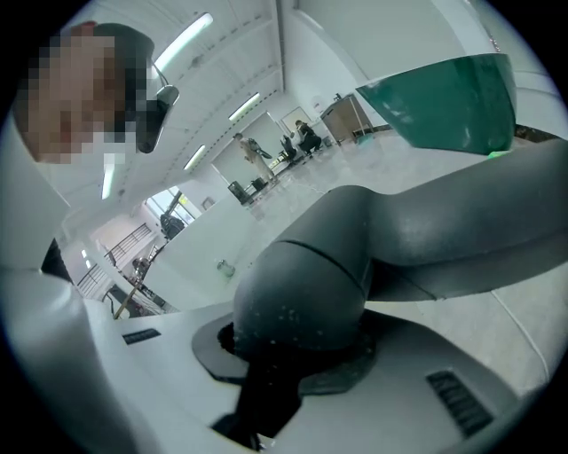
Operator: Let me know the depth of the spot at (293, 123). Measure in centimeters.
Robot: roughly 462.5cm
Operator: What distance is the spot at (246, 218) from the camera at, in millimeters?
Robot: roughly 1975mm
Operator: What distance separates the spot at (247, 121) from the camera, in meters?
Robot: roughly 4.597m
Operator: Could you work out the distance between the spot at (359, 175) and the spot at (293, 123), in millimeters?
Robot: roughly 5238mm
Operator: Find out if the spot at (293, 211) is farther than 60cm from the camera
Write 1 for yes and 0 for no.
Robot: 1
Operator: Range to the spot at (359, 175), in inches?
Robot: roughly 39.6in
